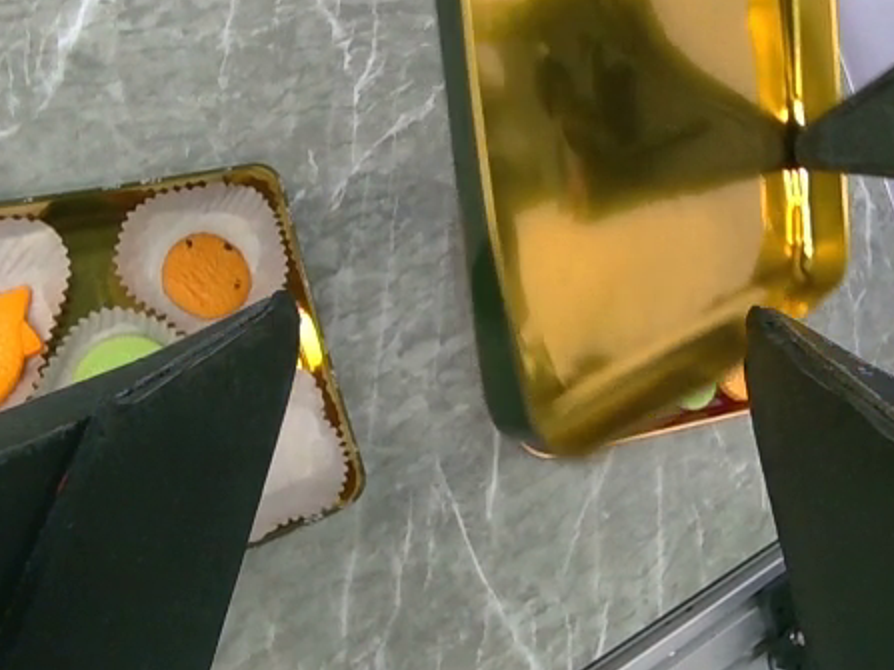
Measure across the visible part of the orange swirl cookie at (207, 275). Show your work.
True size ≈ 3.9 cm
Edge pixels: (178, 305), (235, 248)
Size in the image = √((235 − 178)² + (305 − 248)²) = 81 px
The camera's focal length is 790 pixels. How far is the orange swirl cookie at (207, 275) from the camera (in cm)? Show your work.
Depth = focal length × true size ÷ size in the image = 790 × 3.9 ÷ 81 = 38.0 cm
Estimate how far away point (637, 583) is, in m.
0.496
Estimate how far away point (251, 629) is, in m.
0.374
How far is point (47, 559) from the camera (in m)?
0.075
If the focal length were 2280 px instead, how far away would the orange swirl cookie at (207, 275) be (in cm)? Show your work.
Depth = focal length × true size ÷ size in the image = 2280 × 3.9 ÷ 81 = 109.8 cm
